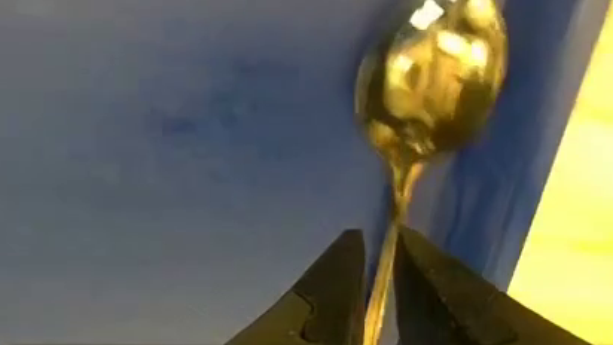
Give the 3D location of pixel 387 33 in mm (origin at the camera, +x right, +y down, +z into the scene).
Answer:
(20, -34, 117)

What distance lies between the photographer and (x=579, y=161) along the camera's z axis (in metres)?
0.146

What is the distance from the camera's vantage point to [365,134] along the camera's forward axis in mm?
128

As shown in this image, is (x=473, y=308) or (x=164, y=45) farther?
(x=164, y=45)

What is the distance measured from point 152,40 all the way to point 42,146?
3.7 centimetres

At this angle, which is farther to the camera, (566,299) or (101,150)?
(566,299)

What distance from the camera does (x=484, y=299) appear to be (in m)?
0.071

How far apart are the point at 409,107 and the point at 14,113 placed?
0.094 m

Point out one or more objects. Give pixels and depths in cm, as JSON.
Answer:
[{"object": "spoon", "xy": [426, 69], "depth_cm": 11.6}]

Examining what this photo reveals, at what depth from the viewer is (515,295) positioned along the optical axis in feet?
0.520

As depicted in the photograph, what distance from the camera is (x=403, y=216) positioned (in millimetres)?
139

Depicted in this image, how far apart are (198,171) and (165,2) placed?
4.2 cm

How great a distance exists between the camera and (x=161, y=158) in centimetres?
12.5

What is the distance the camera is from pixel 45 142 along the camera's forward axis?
0.394ft

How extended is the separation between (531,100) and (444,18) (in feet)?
0.122

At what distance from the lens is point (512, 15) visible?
0.408 feet

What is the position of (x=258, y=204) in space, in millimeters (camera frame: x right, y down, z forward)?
(-13, 9, 133)
